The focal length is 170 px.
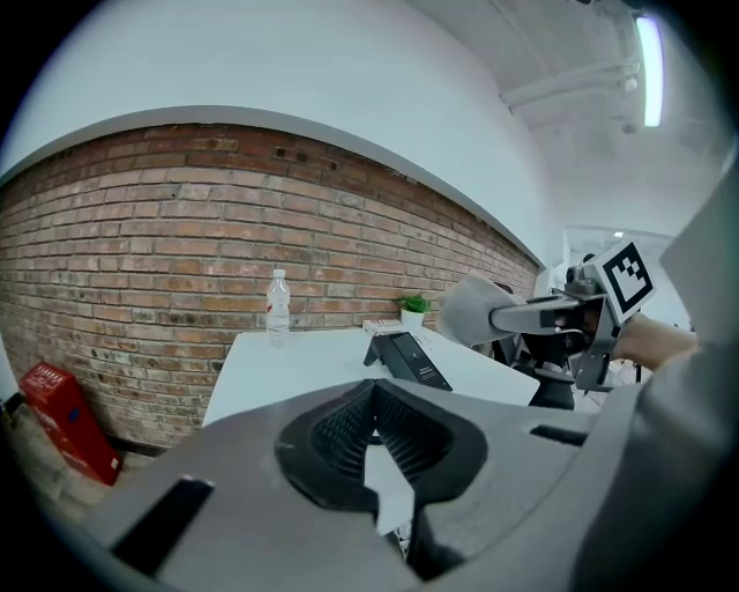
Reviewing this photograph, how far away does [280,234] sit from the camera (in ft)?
1.73

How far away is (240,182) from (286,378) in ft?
2.00

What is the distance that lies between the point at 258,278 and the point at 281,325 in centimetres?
19.5

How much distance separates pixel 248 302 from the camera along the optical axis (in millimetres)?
517

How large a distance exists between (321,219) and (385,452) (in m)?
0.66

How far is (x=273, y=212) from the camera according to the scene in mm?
502

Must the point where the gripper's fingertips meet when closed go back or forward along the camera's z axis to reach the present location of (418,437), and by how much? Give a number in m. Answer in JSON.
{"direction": "back", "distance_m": 0.043}

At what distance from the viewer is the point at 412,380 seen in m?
0.34

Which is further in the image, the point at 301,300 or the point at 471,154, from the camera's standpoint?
the point at 471,154

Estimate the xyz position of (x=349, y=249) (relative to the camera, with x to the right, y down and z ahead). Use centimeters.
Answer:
(-8.5, -17.8, 65.6)

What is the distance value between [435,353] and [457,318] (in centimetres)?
40.8

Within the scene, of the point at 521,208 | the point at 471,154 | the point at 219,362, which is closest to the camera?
the point at 219,362

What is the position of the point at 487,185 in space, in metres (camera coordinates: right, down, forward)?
(0.680, -0.642, 0.810)

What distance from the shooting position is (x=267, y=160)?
0.45 meters

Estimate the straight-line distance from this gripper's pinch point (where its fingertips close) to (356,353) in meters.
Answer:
0.44

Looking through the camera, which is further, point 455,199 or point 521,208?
point 521,208

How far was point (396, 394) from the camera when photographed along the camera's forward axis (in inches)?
3.40

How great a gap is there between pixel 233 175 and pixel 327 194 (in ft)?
1.08

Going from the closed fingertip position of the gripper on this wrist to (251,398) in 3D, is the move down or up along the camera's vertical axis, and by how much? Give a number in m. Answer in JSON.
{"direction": "down", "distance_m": 0.145}

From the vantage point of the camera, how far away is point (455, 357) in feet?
1.80

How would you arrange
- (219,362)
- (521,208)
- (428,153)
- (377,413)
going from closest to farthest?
(377,413) < (219,362) < (428,153) < (521,208)

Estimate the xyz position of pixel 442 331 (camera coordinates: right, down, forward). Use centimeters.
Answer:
(10.2, 5.2, 23.7)

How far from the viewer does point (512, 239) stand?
1.22 m

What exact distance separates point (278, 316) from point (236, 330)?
22.5 centimetres

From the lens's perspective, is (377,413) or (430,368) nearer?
(377,413)

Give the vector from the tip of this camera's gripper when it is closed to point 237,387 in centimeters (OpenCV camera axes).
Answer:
(-28.3, 13.7, 17.1)

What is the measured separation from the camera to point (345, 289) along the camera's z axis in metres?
0.68
